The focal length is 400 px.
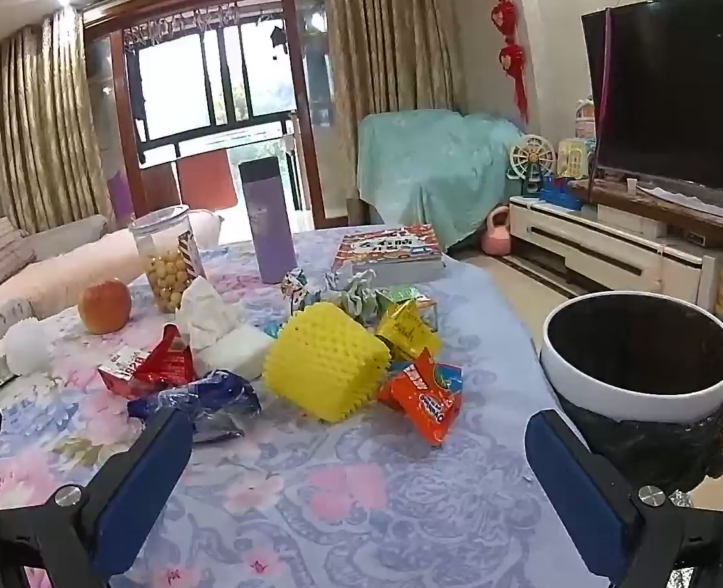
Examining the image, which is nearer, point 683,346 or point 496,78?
point 683,346

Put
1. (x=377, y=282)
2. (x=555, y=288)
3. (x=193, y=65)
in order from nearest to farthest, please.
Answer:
(x=377, y=282) < (x=555, y=288) < (x=193, y=65)

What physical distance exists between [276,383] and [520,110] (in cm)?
213.4

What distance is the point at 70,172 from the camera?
2050mm

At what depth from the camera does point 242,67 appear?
321.8cm

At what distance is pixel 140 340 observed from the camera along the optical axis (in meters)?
0.441

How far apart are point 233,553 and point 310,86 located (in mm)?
2887

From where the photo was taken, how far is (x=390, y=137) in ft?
7.086

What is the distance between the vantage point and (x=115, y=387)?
12.68 inches

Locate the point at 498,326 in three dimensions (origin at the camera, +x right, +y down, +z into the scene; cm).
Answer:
(13.1, 3.1, 36.4)

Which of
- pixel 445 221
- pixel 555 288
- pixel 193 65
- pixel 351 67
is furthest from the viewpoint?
pixel 193 65

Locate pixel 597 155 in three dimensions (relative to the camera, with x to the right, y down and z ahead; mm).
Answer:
(926, -540, 1296)

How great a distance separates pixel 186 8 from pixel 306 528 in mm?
3246

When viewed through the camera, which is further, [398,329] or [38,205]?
[38,205]

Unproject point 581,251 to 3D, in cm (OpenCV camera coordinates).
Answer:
(85.4, -16.3, 137.2)

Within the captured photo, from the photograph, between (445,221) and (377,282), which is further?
(445,221)

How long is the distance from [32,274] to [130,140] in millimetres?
1276

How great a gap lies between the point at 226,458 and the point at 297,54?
9.252 feet

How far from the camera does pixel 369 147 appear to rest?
230.6 centimetres

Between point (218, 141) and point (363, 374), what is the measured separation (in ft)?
12.364

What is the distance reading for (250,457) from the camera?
252 millimetres

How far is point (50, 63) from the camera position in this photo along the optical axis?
1.708 meters

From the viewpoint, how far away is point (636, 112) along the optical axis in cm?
111.1
